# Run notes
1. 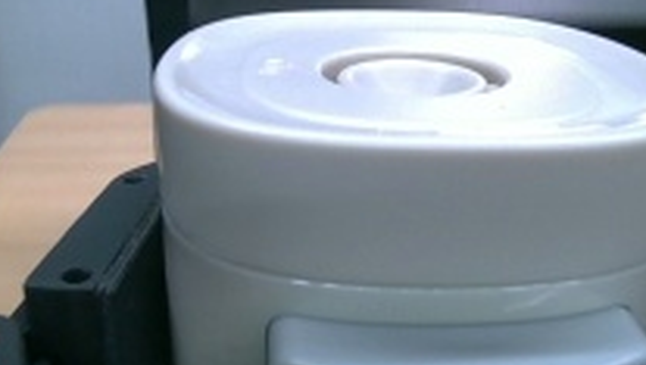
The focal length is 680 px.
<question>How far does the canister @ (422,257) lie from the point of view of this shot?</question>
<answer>approximately 6.3 centimetres</answer>
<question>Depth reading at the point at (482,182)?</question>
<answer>approximately 6.1 centimetres</answer>
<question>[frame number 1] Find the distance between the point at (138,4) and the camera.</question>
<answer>approximately 159.3 centimetres</answer>
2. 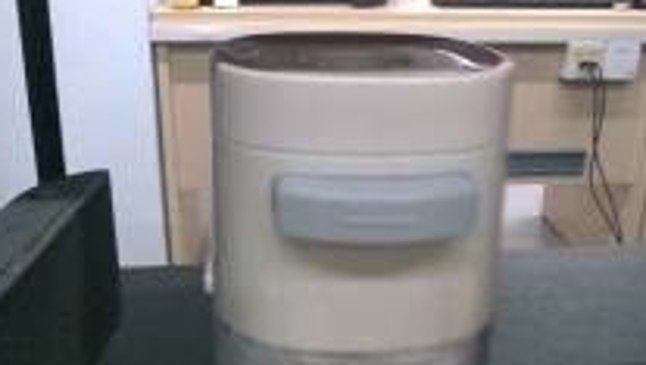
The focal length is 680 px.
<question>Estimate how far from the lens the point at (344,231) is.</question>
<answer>approximately 12.3 centimetres</answer>
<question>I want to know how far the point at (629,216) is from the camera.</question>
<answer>approximately 175.6 centimetres</answer>
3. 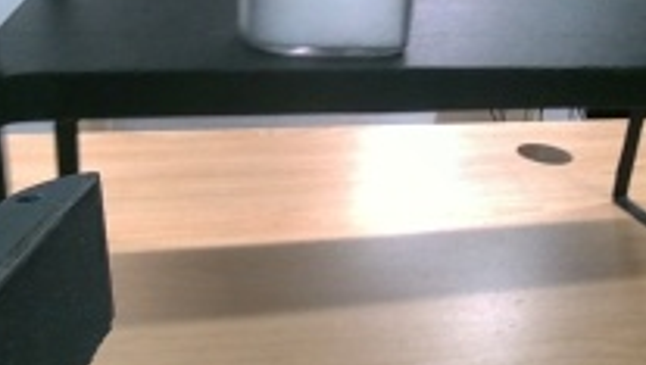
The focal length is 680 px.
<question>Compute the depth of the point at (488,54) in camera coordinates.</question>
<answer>approximately 25.2 centimetres</answer>
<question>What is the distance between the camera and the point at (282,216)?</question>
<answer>approximately 48.7 centimetres</answer>
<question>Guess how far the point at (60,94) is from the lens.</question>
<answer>approximately 20.2 centimetres</answer>
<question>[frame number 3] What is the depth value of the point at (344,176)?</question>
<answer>approximately 56.4 centimetres</answer>
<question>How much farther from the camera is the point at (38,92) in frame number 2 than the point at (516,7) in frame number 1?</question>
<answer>4.7 centimetres</answer>
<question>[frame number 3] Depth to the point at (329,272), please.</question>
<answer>approximately 42.0 centimetres</answer>
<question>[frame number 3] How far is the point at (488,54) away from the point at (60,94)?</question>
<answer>approximately 15.1 centimetres</answer>
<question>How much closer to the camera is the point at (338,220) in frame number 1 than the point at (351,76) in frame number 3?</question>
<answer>16.1 centimetres</answer>
